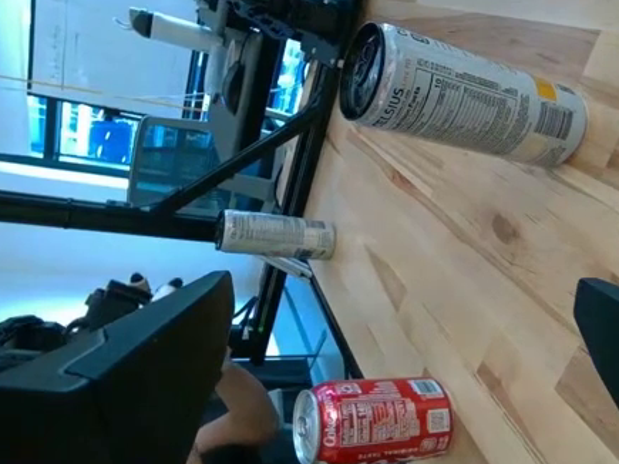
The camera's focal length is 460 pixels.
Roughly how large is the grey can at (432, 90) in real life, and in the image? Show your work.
Real span: about 16.2 cm
Edges: (343, 64), (582, 136)
Span in pixels = sqrt((582 - 343)^2 + (136 - 64)^2) = 250 px
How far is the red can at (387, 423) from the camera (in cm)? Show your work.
Real span: about 12.9 cm
Edges: (293, 427), (451, 421)
Span in pixels = sqrt((451 - 293)^2 + (427 - 421)^2) = 158 px
Distance from the camera = focal length * real span / span in pixels = 460 * 12.9 / 158 = 37.6 cm
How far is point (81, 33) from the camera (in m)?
2.532
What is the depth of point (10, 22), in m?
2.513
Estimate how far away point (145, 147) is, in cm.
245.1
